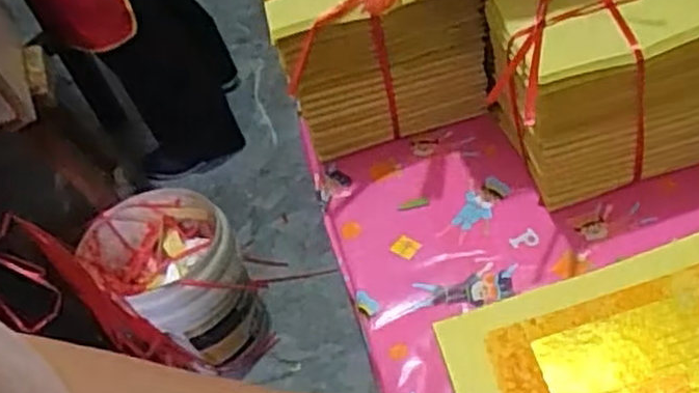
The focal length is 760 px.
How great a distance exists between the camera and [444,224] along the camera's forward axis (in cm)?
60.7

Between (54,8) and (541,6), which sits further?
(54,8)

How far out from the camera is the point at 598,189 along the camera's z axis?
580 mm

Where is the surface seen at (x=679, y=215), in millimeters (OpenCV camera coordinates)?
(253, 13, 549)

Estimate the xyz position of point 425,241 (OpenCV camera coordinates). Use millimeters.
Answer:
(60, 35, 599)

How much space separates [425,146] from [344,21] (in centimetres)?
13.5

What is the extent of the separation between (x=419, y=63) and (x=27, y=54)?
101.9 cm

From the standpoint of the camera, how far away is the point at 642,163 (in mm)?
573

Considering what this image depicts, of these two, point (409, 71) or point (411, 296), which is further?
point (409, 71)

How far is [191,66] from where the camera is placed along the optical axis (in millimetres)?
2044

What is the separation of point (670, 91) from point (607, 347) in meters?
0.208

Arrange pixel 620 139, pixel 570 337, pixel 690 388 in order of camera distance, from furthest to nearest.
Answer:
pixel 620 139 → pixel 570 337 → pixel 690 388

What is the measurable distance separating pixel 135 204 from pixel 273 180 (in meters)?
0.427

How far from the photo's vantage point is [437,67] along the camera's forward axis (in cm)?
63.8

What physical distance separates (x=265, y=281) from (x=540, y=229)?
110.5cm

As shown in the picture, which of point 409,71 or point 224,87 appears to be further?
point 224,87

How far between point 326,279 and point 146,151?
0.596 metres

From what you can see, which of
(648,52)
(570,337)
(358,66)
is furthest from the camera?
(358,66)

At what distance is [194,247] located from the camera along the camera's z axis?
145.1 centimetres

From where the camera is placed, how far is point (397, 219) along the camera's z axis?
621 mm

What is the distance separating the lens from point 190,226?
4.796 ft

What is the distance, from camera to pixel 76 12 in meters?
1.619

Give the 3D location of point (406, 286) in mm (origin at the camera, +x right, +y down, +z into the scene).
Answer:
(44, 68, 575)
